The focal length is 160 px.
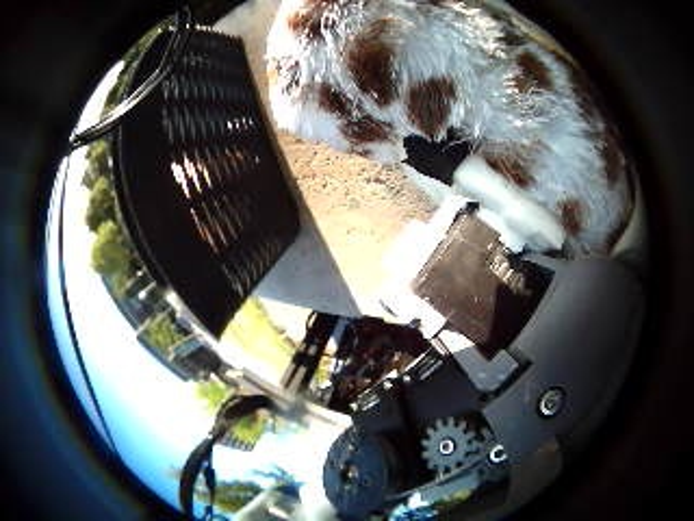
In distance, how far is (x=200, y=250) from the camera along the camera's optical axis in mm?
76

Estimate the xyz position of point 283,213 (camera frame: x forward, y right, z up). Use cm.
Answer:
(15.4, -6.2, 4.2)

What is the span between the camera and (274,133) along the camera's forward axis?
133 millimetres

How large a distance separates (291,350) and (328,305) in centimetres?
251.6

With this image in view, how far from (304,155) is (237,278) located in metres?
0.124

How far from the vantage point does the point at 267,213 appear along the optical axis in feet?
0.438

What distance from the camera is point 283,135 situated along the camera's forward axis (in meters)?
0.133

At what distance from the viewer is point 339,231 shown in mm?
181

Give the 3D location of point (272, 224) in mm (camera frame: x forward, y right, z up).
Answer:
(138, -66, 28)

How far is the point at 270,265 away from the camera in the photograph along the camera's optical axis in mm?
141

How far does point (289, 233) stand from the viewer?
0.165m

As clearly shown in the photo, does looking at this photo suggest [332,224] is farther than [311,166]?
Yes

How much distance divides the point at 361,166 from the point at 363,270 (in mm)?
121

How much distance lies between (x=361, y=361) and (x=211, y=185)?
1.587 feet

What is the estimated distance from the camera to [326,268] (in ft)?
0.736

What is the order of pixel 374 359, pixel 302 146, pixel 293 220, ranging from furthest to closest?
pixel 374 359, pixel 293 220, pixel 302 146

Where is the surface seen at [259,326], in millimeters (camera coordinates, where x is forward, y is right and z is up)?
(2029, -1208, -983)

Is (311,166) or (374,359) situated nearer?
(311,166)

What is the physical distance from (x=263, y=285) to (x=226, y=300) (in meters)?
0.249

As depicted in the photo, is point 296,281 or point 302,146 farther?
point 296,281

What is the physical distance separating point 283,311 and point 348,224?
1654mm

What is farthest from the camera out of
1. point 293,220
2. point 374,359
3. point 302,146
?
point 374,359

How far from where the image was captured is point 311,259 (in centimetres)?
22.3
